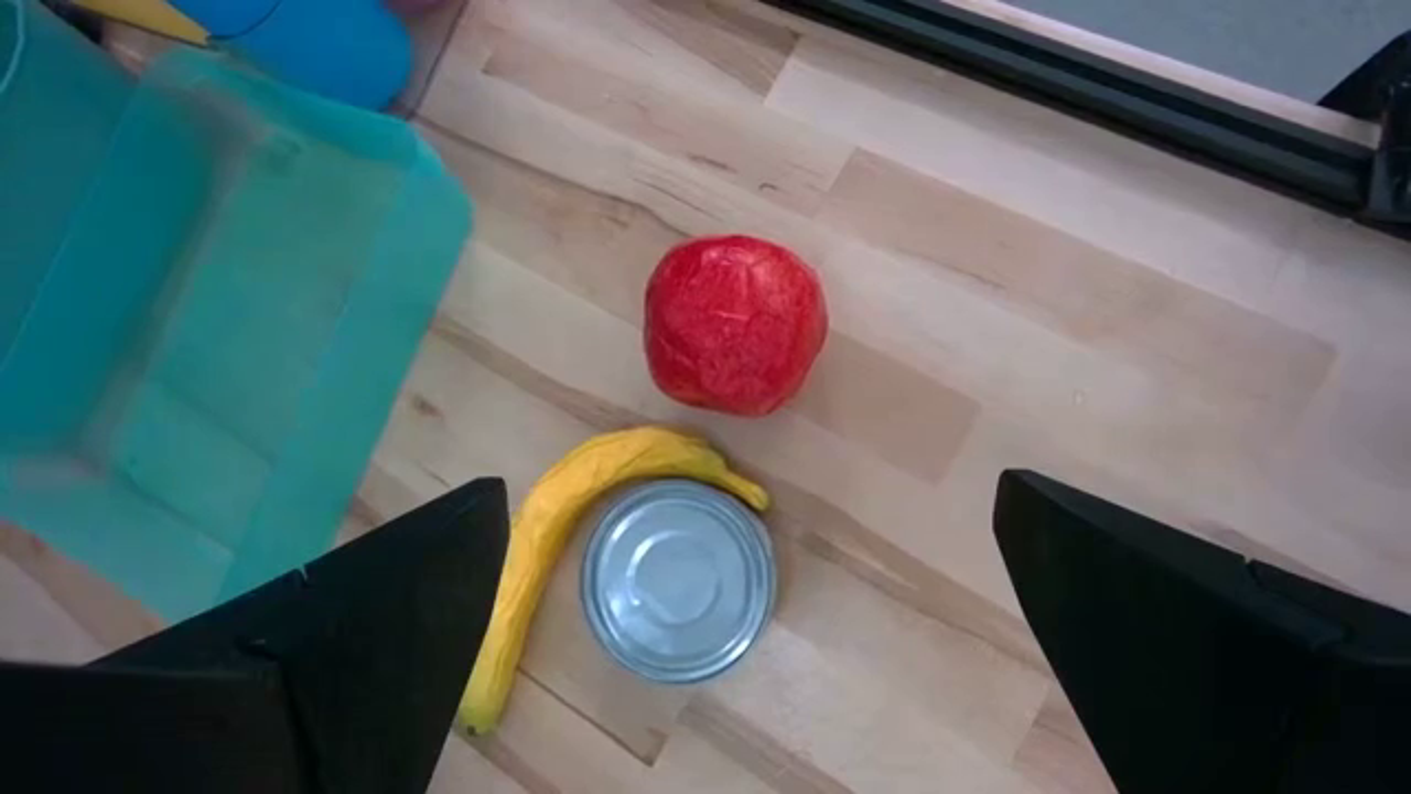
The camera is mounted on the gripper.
Side to side, the width of the red apple is about 7.4 centimetres.
The distance from the camera to the can is 31.1 centimetres.
In camera coordinates, the red apple has a depth of 27.6 centimetres.
The banana lies at roughly 32.9 centimetres from the camera.
